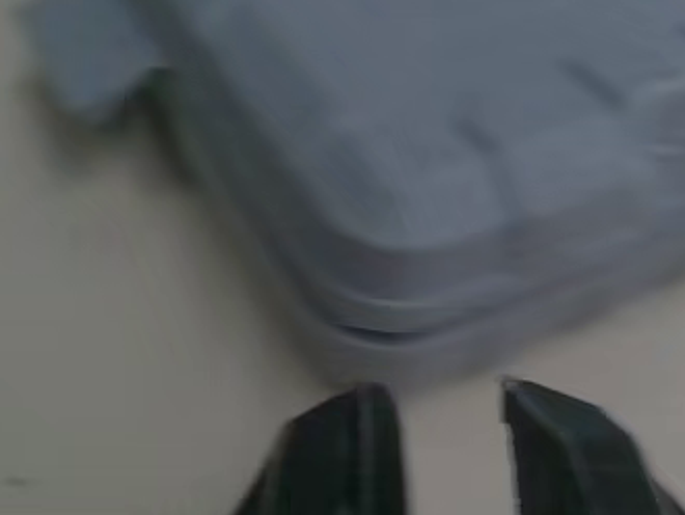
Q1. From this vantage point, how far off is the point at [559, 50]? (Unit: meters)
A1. Close to 0.142 m.

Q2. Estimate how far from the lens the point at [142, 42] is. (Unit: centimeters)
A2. It's roughly 17.1 cm from the lens.

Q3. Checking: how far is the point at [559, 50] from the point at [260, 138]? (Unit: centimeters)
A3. Around 5.3 cm, point to point.

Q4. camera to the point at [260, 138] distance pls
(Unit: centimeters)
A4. I'd say 13.6 cm.

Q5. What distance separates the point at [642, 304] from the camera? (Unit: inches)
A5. The camera is 6.4 in from the point at [642, 304].

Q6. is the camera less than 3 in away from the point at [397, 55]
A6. No.

